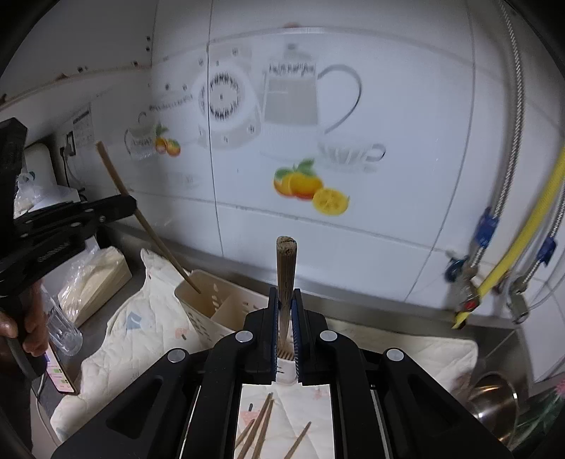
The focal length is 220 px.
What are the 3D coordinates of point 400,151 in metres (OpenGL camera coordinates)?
(0.132, 0.099, -0.201)

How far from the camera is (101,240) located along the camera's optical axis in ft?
1.620

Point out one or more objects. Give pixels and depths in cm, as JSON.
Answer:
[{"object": "cream plastic holder", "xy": [226, 311], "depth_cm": 30.5}]

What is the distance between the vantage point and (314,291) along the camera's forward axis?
1.105 feet

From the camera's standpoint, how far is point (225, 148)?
27.3cm

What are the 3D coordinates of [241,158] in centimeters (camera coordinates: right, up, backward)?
(-5.4, 11.0, -27.4)

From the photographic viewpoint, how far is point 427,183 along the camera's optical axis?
20.7 centimetres

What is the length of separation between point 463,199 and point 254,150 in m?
0.276

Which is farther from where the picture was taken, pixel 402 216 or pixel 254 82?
pixel 402 216

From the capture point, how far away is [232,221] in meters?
0.340

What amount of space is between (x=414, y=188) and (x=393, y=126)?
76 mm

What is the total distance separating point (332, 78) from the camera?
0.182 meters

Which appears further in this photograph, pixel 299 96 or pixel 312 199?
pixel 312 199

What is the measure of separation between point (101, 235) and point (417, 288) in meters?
0.792

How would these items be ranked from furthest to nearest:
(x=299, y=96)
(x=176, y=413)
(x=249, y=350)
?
1. (x=299, y=96)
2. (x=249, y=350)
3. (x=176, y=413)

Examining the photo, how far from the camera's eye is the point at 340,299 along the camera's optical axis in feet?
1.059

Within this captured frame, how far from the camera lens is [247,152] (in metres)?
0.268

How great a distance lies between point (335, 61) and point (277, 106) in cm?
8.9
